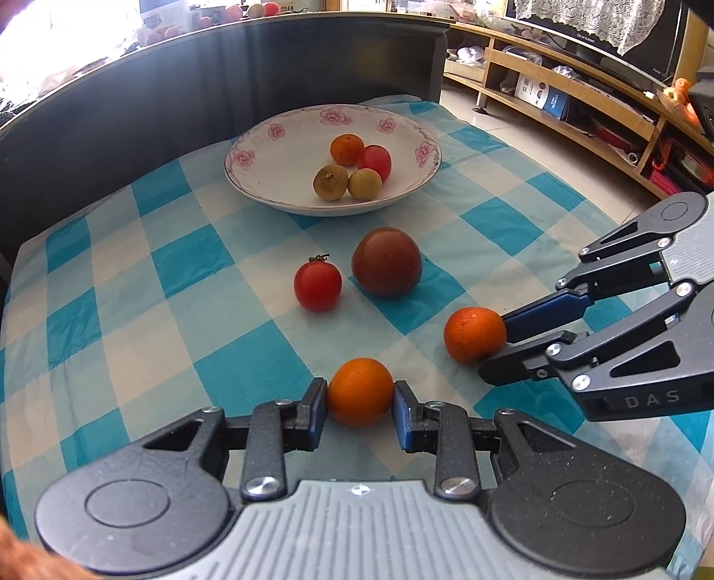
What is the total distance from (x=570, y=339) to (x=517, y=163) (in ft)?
0.917

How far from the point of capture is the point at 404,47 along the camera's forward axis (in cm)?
33.6

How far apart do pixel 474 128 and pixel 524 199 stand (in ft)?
0.481

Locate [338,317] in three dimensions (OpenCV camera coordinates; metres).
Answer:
(-0.013, 0.005, 0.200)

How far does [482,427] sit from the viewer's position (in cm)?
9.7

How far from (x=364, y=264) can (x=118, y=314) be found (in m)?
0.174

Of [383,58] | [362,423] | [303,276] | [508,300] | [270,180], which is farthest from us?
[383,58]

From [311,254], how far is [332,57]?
262 millimetres

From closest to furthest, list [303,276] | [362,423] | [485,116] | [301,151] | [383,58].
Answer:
[362,423]
[303,276]
[301,151]
[383,58]
[485,116]

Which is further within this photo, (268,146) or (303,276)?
(268,146)

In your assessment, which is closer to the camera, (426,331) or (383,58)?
(426,331)

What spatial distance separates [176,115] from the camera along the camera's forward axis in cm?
25.1

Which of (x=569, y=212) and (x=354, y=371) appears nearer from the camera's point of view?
(x=354, y=371)

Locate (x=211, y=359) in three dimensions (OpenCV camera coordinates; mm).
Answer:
(-85, 29, 178)

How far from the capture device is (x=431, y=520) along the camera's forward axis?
4.7 centimetres

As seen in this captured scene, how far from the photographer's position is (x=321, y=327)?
0.195m

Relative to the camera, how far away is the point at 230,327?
19.1 cm

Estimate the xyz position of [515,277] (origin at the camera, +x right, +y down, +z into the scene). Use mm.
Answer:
(113, -23, 221)

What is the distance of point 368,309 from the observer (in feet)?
0.667

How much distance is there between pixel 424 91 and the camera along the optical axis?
0.417 metres

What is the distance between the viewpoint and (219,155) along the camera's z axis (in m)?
0.288

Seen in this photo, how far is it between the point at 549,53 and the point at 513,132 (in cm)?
38.1

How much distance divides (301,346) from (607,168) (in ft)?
4.807
